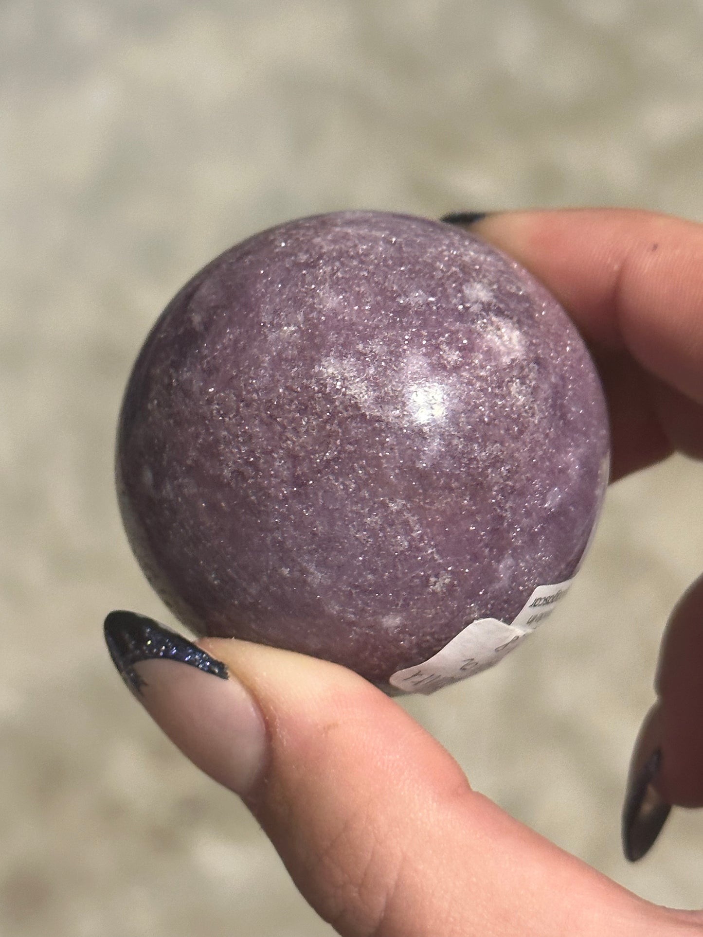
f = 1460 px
**What distance separates point (441, 265) from the camera? Tell me briefly.**
Depth: 15.1 cm.

**What distance separates the white price sticker from the camera? Tell me briefly.**
Depth: 15.5 cm.

**What distance separates the lepidolite sphere at (361, 440) from the camera? Tell me briefly.**
Depth: 14.2 cm.

**What distance separates point (479, 395) from the camera? Tell me briefly.**
Depth: 14.5 cm.

**What distance separates point (488, 634) from the camera? Tell me briefly.**
Depth: 15.4 cm.

**What distance separates point (482, 400) from the camera? Tell me briefly.**
Depth: 14.5 cm.

**Not the pixel distance, the real one: how far is the white price sticker at (479, 645) from the lepidolite sphere at (361, 440)? Tell me briefly.**
2.8 cm

